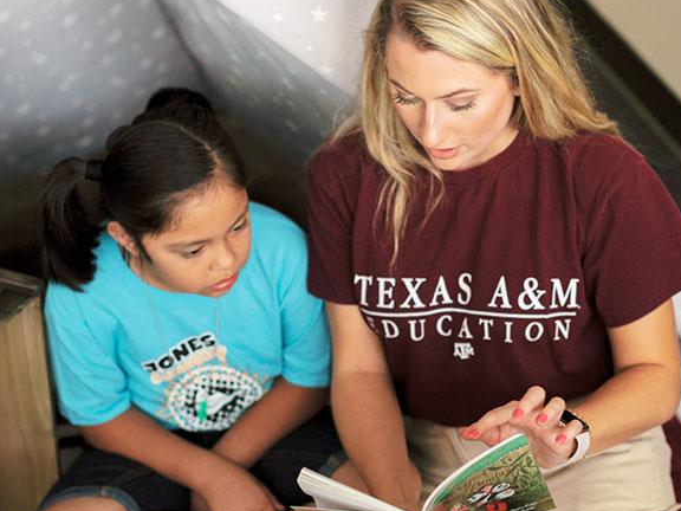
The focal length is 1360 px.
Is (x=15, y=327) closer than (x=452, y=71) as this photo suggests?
No

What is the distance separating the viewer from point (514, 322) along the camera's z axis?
1.39 metres

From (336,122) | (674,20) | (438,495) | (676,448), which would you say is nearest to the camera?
(438,495)

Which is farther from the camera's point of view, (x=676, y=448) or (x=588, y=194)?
(x=676, y=448)

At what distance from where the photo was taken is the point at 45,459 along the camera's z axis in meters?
1.60

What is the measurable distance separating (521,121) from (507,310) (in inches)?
7.6

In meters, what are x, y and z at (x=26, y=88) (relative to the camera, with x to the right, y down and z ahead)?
(-0.39, -0.21, 1.69)

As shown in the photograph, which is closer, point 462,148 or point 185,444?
point 462,148

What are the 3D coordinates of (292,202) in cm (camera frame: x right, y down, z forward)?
(-7, -7, 190)

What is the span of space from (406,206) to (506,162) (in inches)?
4.4

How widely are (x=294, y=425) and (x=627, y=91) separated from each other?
1240 mm

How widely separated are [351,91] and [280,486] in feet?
1.55

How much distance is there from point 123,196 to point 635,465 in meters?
0.60

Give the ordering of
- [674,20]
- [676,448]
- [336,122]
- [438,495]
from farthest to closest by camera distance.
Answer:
1. [674,20]
2. [676,448]
3. [336,122]
4. [438,495]

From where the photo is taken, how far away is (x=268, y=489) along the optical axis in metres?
1.57

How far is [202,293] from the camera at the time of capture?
1.47 meters

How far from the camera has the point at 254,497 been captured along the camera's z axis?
1.54 metres

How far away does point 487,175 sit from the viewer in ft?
4.42

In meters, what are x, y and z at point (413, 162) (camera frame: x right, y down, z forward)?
(0.07, -0.09, 1.36)

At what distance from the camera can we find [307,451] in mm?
1577

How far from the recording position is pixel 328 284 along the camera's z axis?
1452 millimetres

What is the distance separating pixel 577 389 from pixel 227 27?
544 mm

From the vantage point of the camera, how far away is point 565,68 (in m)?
1.28
